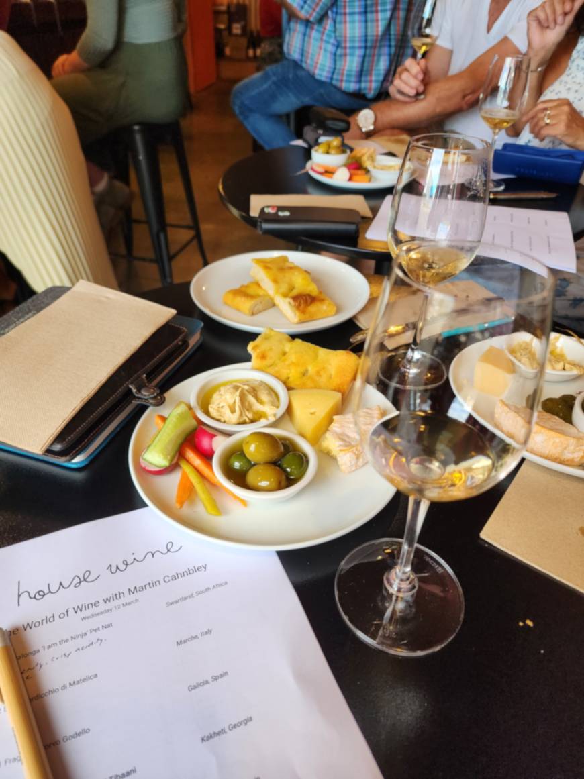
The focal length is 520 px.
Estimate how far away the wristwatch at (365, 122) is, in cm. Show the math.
Edges: (365, 108), (365, 134)
Real size ≈ 6.1 cm
Size in pixels = 134 - 108 = 26 px
Depth = focal length · real size / size in pixels = 520 · 6.1 / 26 = 122.0 cm
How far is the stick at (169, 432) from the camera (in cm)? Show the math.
Edges: (190, 408), (149, 470)
Real size ≈ 5.6 cm
Size in pixels = √((190 - 149)² + (470 - 408)²) = 74 px
Depth = focal length · real size / size in pixels = 520 · 5.6 / 74 = 39.4 cm
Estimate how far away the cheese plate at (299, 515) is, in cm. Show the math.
Edges: (151, 408), (337, 539)
Real size ≈ 17.6 cm
Size in pixels = √((337 - 151)² + (539 - 408)²) = 228 px
Depth = focal length · real size / size in pixels = 520 · 17.6 / 228 = 40.1 cm
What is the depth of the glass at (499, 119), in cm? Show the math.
Edges: (517, 55), (489, 179)
Real size ≈ 22.9 cm
Size in pixels = √((517 - 489)² + (179 - 55)²) = 127 px
Depth = focal length · real size / size in pixels = 520 · 22.9 / 127 = 93.8 cm
